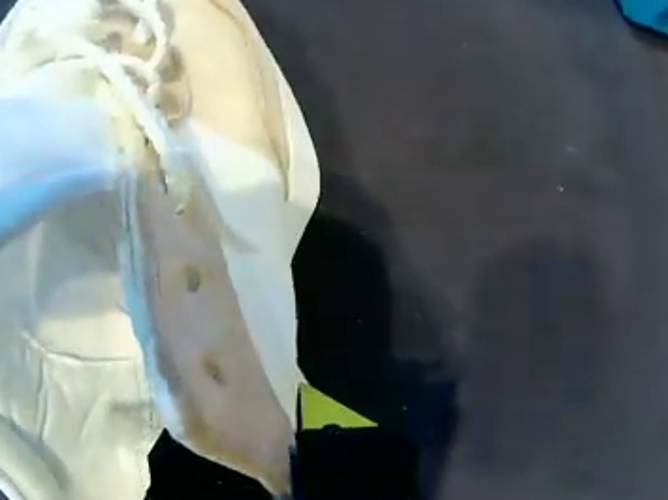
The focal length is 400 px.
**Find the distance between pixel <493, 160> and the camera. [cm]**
I'd say 17.1 centimetres.

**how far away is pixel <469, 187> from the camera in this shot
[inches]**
I'd estimate 6.7 inches.

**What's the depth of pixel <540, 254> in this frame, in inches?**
It's roughly 6.8 inches from the lens.

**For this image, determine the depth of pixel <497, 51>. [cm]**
Roughly 17.3 centimetres from the viewpoint.

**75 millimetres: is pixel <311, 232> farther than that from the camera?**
yep

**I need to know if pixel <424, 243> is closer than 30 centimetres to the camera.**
yep

